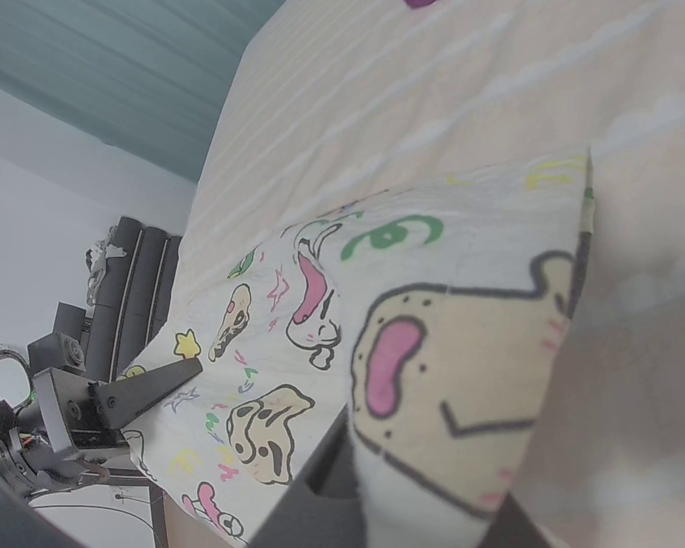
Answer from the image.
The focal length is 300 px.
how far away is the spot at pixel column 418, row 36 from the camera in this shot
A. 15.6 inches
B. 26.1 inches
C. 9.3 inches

C

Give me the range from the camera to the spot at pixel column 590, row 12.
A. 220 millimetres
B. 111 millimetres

B

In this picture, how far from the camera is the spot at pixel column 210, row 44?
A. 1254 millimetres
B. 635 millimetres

A

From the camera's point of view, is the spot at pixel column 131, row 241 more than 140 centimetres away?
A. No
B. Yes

B

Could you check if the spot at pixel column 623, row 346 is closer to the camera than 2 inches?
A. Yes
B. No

B

